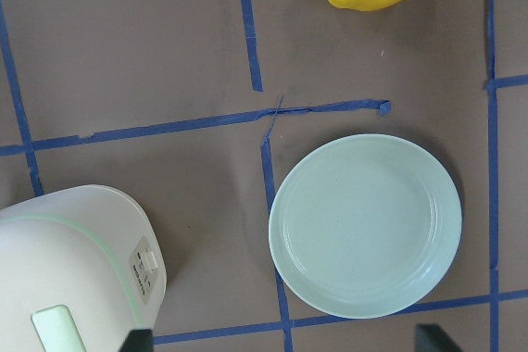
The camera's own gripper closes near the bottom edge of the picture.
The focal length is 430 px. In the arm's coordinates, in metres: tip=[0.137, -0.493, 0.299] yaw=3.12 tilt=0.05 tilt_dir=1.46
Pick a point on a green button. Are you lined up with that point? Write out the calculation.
Green button: pixel (55, 324)
Spot straight below the gripper: (262, 195)
Error right in the picture ≈ -0.144 m
Error up in the picture ≈ -0.052 m
Picture right, in the arm's axes = (cos(yaw), sin(yaw)) = (cos(3.12), sin(3.12)) = (-1.000, 0.022)
Picture up, in the arm's axes = (-sin(yaw), cos(yaw)) = (-0.022, -1.000)
Move = error right * picture right + error up * picture up = -0.144 * (-1.000, 0.022) + (-0.052) * (-0.022, -1.000) = (0.145, 0.049) m
New position = tip + move = (0.137, -0.493) + (0.145, 0.049) = (0.282, -0.444) m
Length of the move = sqrt(0.145^2 + 0.049^2) = 0.153 m
Lined up (within 0.02 m)? 0.153 >= 0.02, so no
